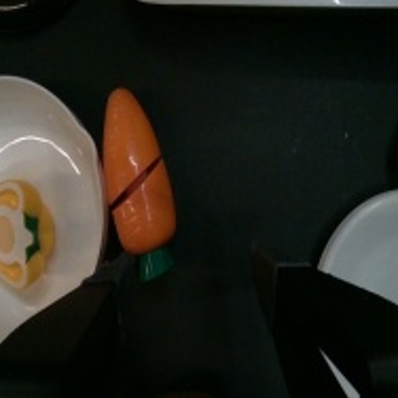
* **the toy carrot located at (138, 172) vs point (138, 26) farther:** Point (138, 26)
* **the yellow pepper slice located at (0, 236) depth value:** 18.8 centimetres
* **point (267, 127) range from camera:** 21.2 centimetres
